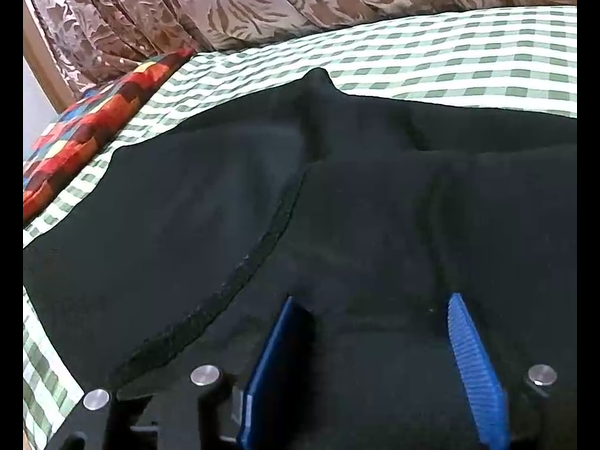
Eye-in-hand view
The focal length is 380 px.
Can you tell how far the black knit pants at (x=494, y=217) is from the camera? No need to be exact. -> 5 inches
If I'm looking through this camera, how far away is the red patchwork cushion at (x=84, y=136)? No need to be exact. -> 21 inches
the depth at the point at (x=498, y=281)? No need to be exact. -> 4 inches
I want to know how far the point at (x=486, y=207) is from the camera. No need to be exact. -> 5 inches
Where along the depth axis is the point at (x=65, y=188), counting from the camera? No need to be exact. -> 20 inches
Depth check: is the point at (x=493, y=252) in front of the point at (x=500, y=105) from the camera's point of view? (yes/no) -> yes
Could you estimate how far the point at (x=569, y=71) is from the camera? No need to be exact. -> 8 inches
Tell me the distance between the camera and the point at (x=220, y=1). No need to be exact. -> 20 inches
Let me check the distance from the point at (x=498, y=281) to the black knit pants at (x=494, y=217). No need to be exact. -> 1 inch
